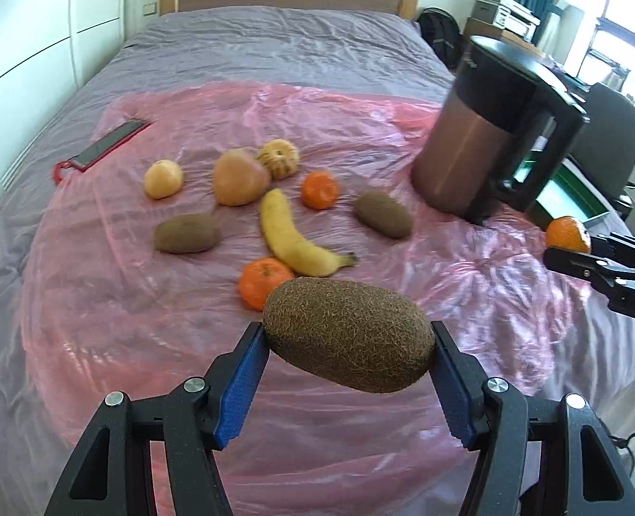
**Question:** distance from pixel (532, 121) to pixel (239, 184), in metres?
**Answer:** 0.332 m.

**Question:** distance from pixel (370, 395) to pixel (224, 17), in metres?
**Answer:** 1.519 m.

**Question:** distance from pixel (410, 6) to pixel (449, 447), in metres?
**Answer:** 2.080 m.

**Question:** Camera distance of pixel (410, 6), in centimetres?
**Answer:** 125.4 cm.

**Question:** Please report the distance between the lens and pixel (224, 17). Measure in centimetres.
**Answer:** 97.0 cm.

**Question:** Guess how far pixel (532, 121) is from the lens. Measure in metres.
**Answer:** 0.222 m.

